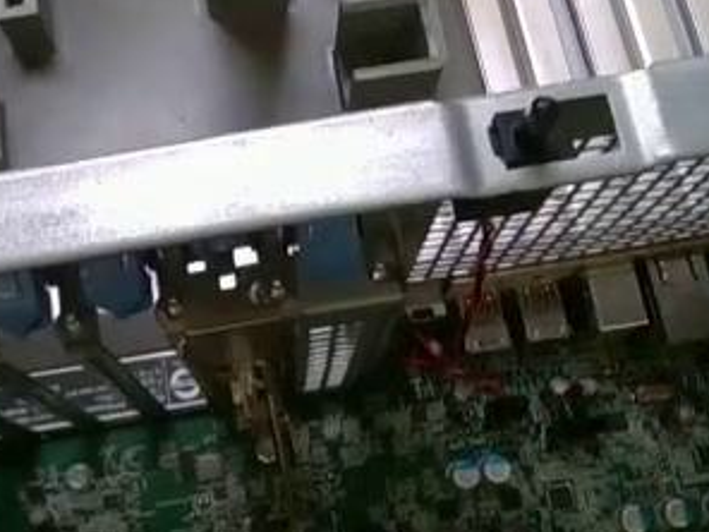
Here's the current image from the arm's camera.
Which of the two, the silver bracket @ x=240, y=281 or the spot at pixel x=683, y=128, is further from the camera? silver bracket @ x=240, y=281
Find the distance between the spot at pixel x=432, y=77 and the camera. Answer in inches. Just the number. 12.0
The spot at pixel x=602, y=240 — depth? Answer in inches. Just the number. 10.0
Which is at a greater distance from the camera, the spot at pixel x=669, y=118 or the spot at pixel x=211, y=341? spot at pixel x=211, y=341
Calculate the distance from the spot at pixel x=590, y=236 to the silver bracket @ x=240, y=281. Answer in inches. Just the number. 3.9
I'd like the distance from the camera to the spot at pixel x=590, y=236. Answer in inches. Just the number. 9.6
What distance is the spot at pixel x=554, y=25 from the camera at? Answer in inches. Just the number. 14.2
